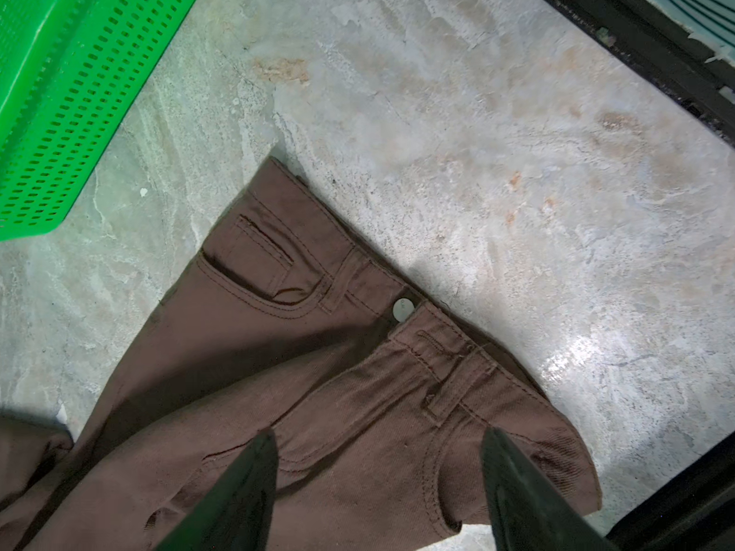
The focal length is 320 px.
Estimate the straight-line distance from the gripper tips to the trousers located at x=276, y=341. I need it in millimeters. No need to be exact. Spell it out.
Answer: One hundred ninety-two millimetres
Estimate the straight-line distance from the gripper tips to the pale button located at x=405, y=307. I need it in millimeters. No need to be exact. Spell it out.
Answer: One hundred forty-three millimetres
Estimate the straight-line distance from the gripper tips to the bright green basket located at x=35, y=63. I need it in millimeters. No need to be exact. Spell it out.
Answer: Two hundred ninety millimetres
